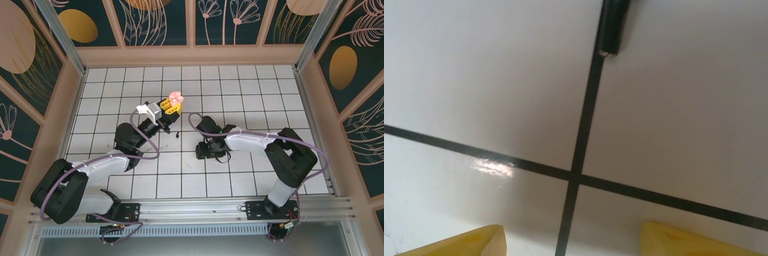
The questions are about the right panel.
Do we move right or left to line up with the black earbud at pixel (614, 17)?
Right
In the gripper's frame of reference, is the black earbud at pixel (614, 17) up or down from the jaws' axis, and how much?
7.0cm up
If the hand keeps moving straight where it points, how far until the fingertips are level with the black earbud at pixel (614, 17)?
Approx. 1.1cm
